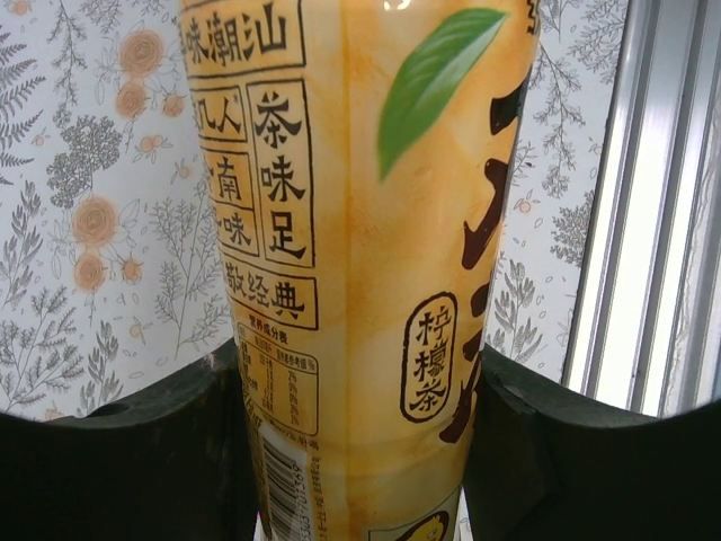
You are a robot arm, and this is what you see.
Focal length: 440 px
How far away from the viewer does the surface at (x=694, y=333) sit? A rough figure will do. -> 0.29 m
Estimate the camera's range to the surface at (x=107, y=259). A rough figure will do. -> 0.36 m
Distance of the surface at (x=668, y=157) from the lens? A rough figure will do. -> 0.30 m
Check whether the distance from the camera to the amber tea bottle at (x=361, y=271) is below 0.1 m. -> yep
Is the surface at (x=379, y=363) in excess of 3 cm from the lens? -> yep
